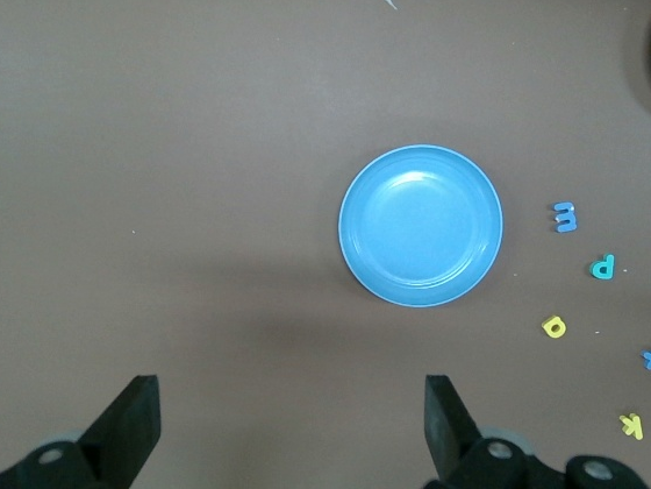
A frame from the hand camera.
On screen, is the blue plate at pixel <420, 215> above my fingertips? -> Yes.
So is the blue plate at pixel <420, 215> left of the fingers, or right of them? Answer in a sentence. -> To bring the tool in line with the blue plate at pixel <420, 215>, nudge it right.
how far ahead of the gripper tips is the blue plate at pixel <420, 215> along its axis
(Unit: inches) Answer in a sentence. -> The remaining forward travel before the fingers are even with the blue plate at pixel <420, 215> is 15.7 inches.
